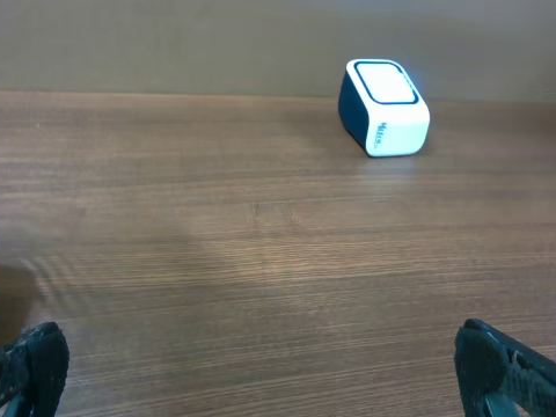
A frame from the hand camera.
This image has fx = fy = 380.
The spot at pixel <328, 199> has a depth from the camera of 40.9 centimeters.
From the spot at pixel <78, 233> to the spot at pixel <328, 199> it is 24.8 centimeters.
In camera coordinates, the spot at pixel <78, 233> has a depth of 32.6 centimeters.
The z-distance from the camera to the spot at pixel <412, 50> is 61.8 centimeters.
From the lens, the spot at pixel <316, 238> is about 36.0 centimeters away.
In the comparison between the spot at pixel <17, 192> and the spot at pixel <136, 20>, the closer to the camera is the spot at pixel <17, 192>.
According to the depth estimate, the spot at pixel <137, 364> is 24.1 centimeters from the camera.
